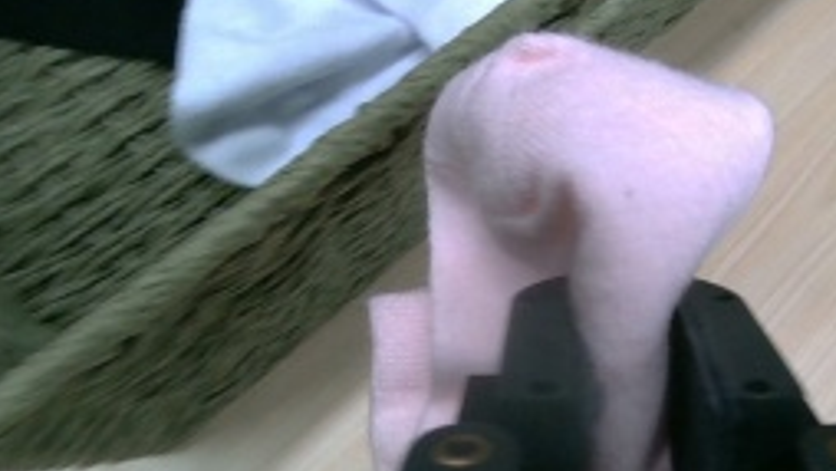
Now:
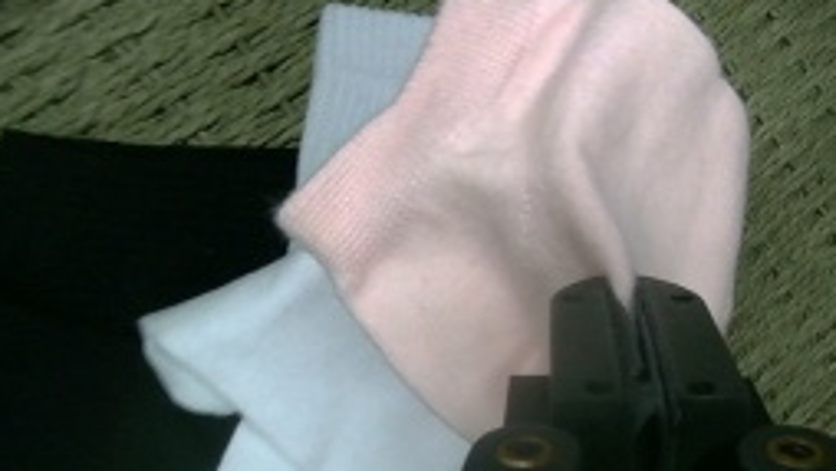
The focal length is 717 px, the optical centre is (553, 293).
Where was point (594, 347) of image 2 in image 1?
on the gripper
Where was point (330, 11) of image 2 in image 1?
out of view
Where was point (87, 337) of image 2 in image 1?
out of view
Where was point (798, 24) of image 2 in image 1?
out of view
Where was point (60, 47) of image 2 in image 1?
out of view
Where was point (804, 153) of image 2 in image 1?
out of view
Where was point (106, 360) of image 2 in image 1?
out of view
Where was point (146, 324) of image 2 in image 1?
out of view
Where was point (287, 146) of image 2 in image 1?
out of view
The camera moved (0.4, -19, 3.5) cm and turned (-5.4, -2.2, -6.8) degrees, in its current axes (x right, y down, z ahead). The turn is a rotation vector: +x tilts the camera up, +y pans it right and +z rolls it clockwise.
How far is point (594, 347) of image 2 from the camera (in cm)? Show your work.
Same point in image 1: it moves with the camera, so can't triangulate
Estimated depth ≈ 8.9 cm
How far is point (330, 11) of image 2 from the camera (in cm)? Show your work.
Same point in image 1: out of view, so can't triangulate
Estimated depth ≈ 19.7 cm
